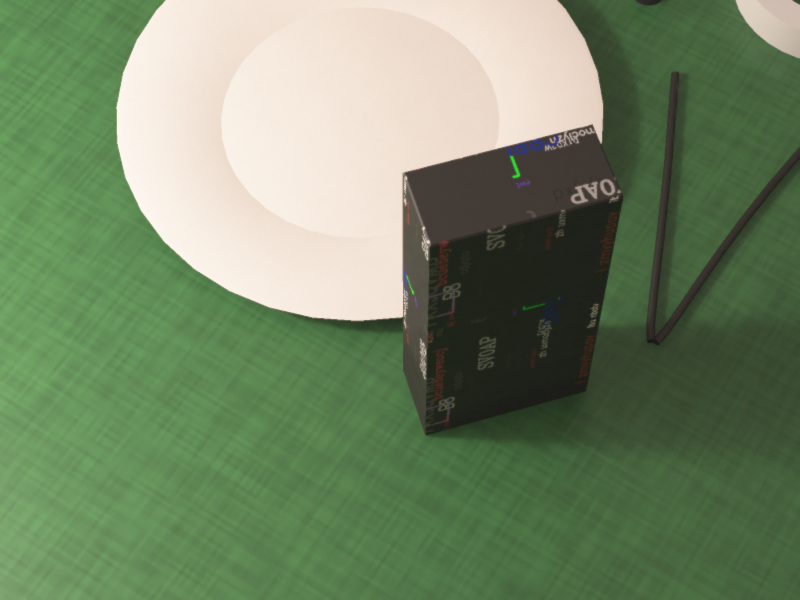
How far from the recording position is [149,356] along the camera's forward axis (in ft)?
3.187

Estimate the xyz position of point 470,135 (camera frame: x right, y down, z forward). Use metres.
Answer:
(0.039, -0.091, 1.033)

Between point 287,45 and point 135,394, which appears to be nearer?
point 135,394

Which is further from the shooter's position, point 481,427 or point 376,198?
point 376,198

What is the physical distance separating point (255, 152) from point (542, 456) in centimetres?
23.6

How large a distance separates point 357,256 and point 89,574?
218mm

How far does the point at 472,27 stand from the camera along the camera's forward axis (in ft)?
3.495

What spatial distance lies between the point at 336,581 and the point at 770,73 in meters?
0.388

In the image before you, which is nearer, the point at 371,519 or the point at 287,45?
the point at 371,519

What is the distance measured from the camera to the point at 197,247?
3.238 feet

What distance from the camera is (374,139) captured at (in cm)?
103.2

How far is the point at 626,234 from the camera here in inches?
39.63

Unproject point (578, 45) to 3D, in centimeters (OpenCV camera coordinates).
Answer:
(10.0, -14.3, 104.9)

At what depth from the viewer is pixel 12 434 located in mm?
950

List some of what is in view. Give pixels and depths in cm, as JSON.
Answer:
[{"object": "plate", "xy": [330, 129], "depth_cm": 103.5}]

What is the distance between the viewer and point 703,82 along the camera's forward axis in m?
1.055

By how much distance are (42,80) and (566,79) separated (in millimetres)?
296

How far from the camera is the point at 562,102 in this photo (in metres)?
1.034
